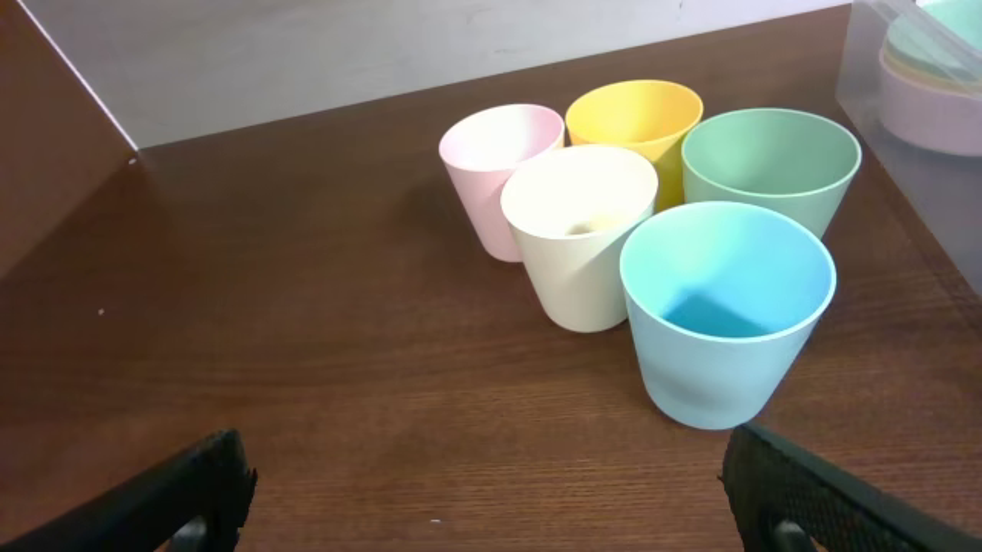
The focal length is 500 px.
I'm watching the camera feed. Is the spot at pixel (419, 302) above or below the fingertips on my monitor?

Above

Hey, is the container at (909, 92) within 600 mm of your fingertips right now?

Yes

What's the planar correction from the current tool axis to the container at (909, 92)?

Right by 251 mm / up by 41 mm

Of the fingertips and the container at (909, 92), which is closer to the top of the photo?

The container at (909, 92)

